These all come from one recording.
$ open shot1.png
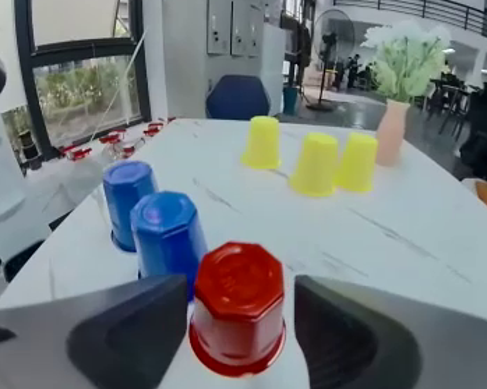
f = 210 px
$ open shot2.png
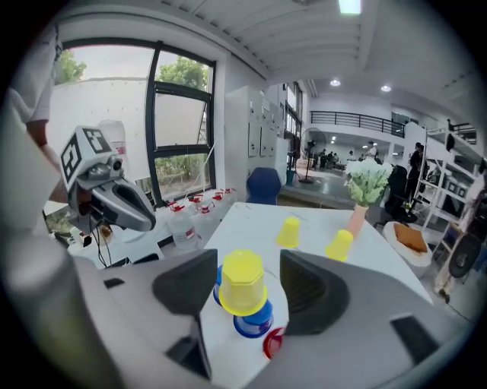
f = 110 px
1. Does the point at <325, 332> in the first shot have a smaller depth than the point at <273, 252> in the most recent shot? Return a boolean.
True
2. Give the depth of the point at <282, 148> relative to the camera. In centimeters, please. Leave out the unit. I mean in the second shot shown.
219.7
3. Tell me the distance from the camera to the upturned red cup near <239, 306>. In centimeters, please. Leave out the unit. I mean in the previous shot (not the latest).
10.5
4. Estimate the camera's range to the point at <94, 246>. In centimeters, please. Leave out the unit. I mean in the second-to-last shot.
20.4
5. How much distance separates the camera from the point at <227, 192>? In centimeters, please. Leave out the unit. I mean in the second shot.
158.8
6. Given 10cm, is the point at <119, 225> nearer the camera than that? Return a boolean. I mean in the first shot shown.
False
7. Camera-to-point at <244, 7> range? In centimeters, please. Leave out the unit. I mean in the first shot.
132.5
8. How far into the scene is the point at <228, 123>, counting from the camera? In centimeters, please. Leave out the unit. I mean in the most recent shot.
145.1
